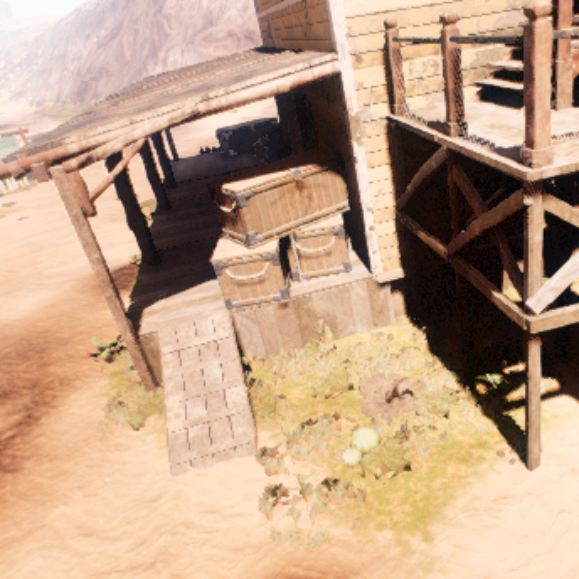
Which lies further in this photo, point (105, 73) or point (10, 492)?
point (105, 73)

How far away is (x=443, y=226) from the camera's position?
8417mm

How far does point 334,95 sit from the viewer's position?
27.0 feet

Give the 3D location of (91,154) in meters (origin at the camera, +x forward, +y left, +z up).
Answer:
(7.29, 2.36, 1.65)

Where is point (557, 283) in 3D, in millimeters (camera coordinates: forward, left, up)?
(4513, -2416, 54)

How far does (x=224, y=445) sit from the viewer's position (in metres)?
7.08

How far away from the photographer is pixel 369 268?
8.69 m

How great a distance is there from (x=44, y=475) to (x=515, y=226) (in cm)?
784

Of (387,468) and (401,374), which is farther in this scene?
(401,374)

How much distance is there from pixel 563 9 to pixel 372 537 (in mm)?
5887

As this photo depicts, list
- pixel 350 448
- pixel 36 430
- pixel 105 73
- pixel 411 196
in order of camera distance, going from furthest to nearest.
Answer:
pixel 105 73, pixel 36 430, pixel 411 196, pixel 350 448

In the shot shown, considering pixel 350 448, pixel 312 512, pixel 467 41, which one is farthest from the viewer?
pixel 350 448

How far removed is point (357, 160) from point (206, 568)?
5530 millimetres

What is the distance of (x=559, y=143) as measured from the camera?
4612 millimetres

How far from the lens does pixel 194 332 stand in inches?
331

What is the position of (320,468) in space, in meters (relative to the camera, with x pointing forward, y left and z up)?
(6.40, -0.41, -2.17)

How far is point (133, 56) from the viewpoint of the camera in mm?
61066

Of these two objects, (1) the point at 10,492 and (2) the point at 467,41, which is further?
(1) the point at 10,492

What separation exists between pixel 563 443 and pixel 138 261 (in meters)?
11.0

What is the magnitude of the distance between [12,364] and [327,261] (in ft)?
20.4

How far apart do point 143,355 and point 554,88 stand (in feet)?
22.0

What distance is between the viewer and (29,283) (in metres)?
14.7

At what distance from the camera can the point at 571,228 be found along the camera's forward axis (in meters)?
6.25
